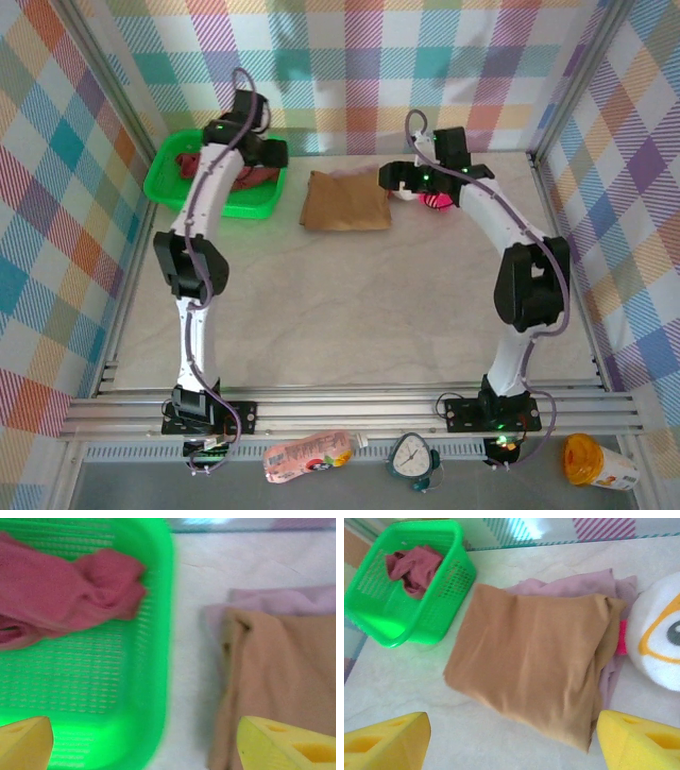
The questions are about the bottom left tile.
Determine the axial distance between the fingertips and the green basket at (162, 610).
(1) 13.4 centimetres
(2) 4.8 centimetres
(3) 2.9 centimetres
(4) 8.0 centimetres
1
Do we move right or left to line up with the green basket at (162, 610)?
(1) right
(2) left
1
